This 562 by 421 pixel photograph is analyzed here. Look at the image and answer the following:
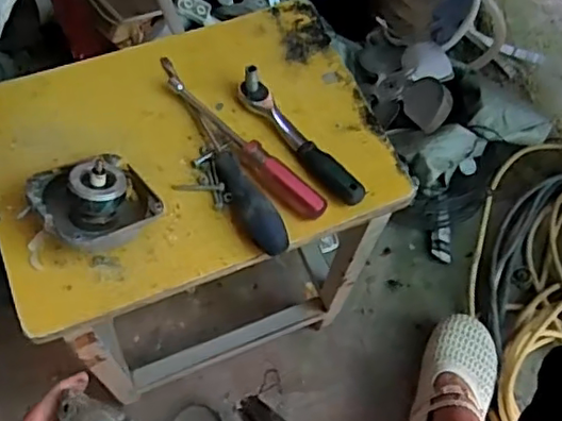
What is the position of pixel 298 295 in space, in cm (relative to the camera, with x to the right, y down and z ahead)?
(2.5, 12.1, 93.2)

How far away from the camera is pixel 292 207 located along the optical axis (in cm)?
53.2

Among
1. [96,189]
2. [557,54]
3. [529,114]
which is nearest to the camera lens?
[96,189]

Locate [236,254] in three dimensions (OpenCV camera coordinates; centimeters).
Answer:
(-3.5, 3.5, 52.0)

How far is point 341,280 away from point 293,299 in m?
0.200

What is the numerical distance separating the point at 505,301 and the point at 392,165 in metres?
0.505

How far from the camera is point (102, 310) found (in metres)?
0.492

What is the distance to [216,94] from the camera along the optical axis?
584 mm

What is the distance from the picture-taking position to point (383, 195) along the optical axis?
54.6cm

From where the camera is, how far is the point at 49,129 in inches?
21.87

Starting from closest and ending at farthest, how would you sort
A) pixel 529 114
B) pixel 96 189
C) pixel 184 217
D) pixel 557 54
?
pixel 96 189
pixel 184 217
pixel 529 114
pixel 557 54

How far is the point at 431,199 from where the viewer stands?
1.006 metres

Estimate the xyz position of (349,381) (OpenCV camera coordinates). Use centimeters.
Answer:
(9.3, 23.2, 88.8)

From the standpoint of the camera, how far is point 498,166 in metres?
1.041

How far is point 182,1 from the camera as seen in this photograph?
0.988 m

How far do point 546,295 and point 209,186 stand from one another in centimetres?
64.2

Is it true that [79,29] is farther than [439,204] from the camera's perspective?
No

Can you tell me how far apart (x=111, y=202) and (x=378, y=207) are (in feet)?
0.712

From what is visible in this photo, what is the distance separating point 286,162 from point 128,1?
21.62 inches

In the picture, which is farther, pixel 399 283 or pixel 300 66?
pixel 399 283

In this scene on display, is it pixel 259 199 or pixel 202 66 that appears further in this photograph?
pixel 202 66

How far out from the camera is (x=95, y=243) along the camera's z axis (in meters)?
0.464

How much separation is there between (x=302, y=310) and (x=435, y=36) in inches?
21.00
